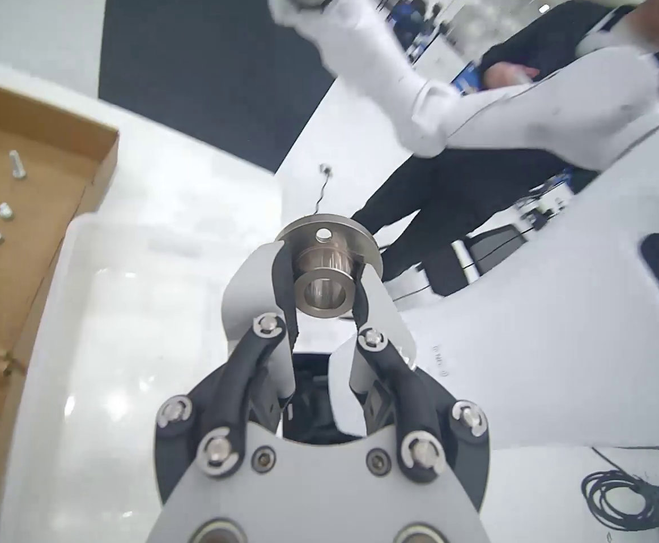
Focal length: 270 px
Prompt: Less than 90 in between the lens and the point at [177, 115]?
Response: yes

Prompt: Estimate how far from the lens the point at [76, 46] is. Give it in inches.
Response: about 51.5 in

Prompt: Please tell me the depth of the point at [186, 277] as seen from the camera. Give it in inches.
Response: about 15.2 in

